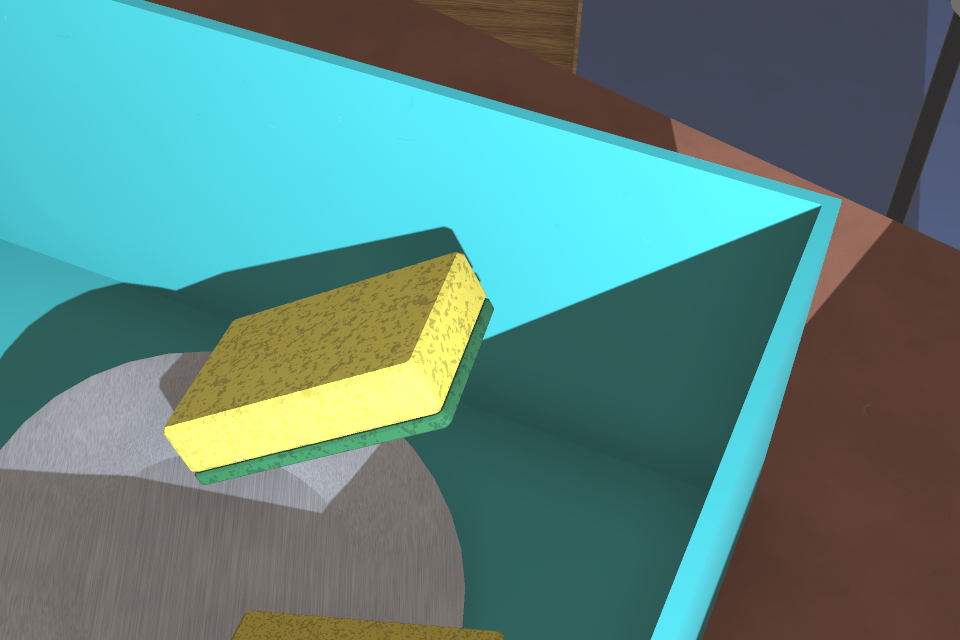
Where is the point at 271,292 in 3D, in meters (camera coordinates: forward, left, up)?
(0.585, 0.095, 0.013)

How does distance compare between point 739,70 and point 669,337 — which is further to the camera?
point 739,70

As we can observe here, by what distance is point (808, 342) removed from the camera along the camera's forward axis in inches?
24.32

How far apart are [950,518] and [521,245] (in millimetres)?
223

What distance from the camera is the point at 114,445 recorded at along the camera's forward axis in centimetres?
50.3

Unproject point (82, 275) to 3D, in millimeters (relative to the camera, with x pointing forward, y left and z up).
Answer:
(633, 196, 22)

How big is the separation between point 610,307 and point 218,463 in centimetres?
16.1

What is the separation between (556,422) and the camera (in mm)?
562

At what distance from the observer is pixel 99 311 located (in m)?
0.616

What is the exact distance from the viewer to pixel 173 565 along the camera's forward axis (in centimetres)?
48.8

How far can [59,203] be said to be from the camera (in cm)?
60.8

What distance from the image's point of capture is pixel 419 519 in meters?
0.521

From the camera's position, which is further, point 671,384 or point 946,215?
point 946,215

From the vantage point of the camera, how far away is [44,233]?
0.630 metres

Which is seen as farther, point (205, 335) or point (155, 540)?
point (205, 335)

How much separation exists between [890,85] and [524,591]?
1908 mm

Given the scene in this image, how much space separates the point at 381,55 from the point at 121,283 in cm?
23.4
